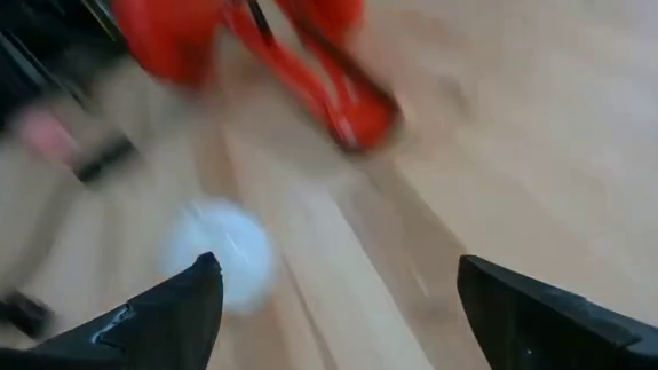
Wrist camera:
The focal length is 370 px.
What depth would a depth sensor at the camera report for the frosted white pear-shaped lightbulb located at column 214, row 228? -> Approximately 0.238m.
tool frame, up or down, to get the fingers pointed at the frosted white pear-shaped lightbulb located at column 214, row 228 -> Move the gripper down.
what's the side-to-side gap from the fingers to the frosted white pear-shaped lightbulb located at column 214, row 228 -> From here, 0.070m to the left.
